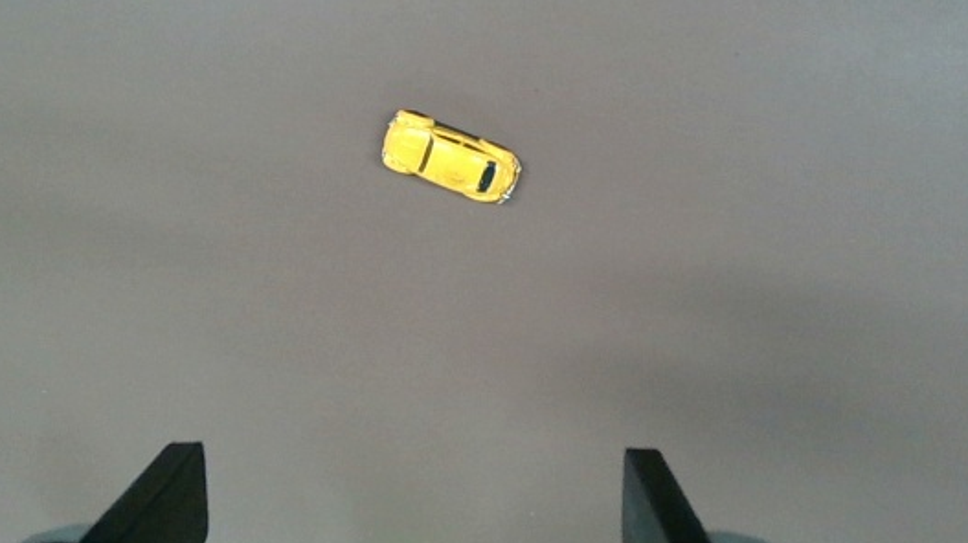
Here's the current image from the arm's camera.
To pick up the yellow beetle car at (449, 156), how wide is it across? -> Close to 4.4 centimeters.
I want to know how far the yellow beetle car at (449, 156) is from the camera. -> Roughly 54.5 centimeters.
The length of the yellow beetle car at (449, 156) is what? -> close to 10.7 centimeters
